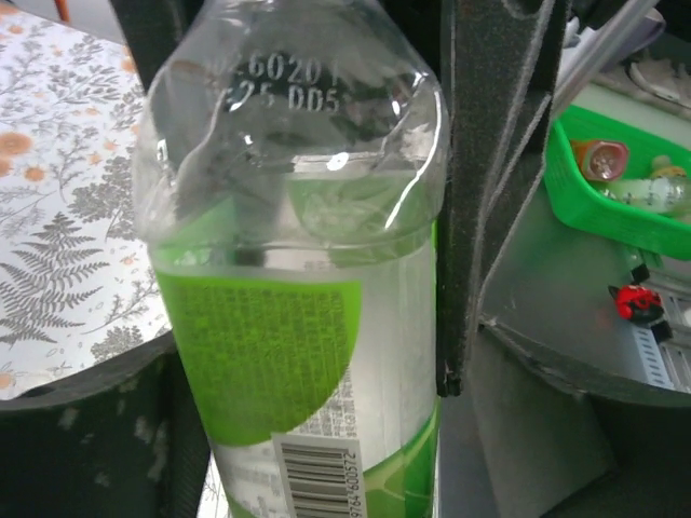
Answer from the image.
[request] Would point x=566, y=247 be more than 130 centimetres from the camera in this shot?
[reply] Nope.
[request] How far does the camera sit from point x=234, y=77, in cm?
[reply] 8 centimetres.
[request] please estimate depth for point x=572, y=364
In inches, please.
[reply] 4 inches.
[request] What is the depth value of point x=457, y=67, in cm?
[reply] 7 centimetres.
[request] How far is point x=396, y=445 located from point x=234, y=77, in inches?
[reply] 3 inches.
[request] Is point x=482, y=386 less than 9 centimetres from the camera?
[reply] Nope.
